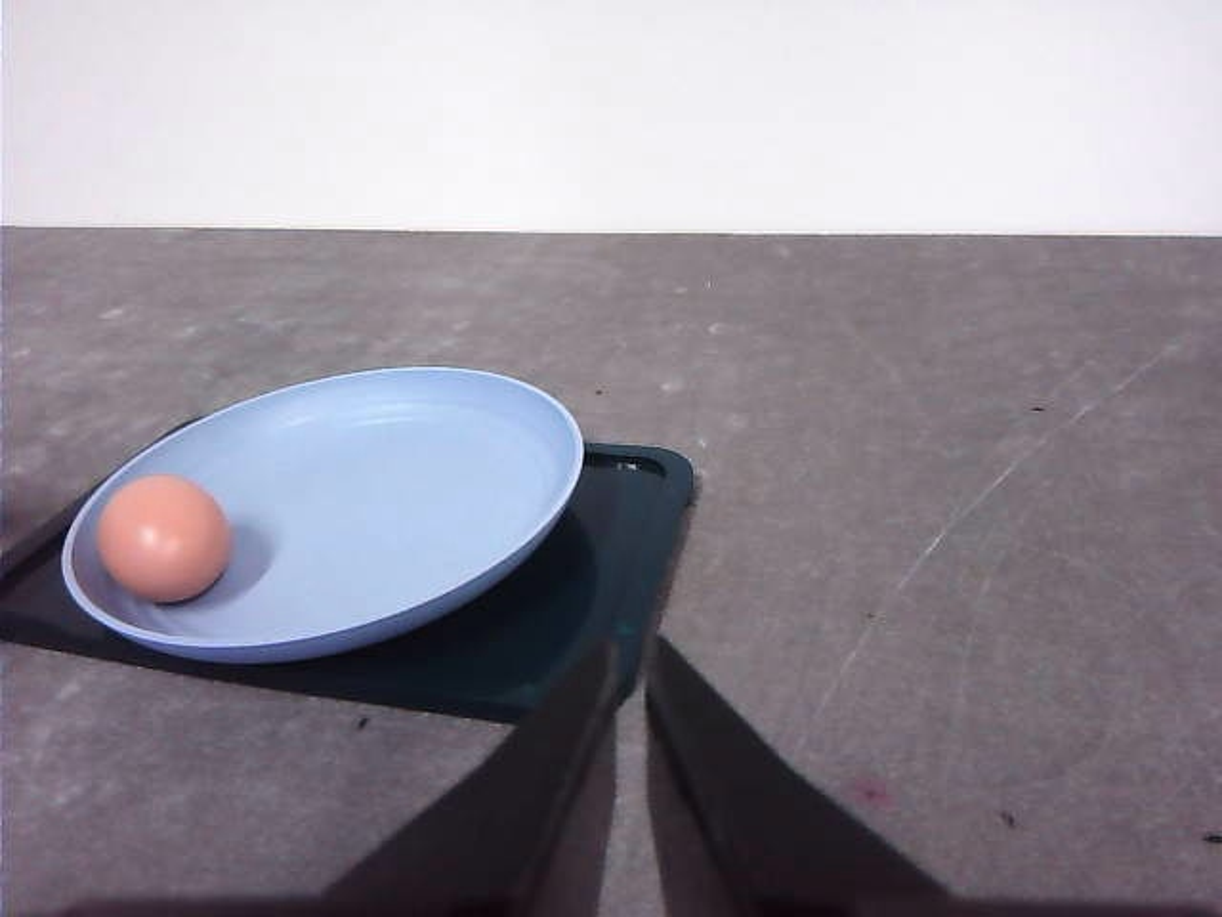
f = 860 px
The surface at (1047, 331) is 0 cm above the table.
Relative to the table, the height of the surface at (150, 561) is 4 cm.
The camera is 22 cm above the table.
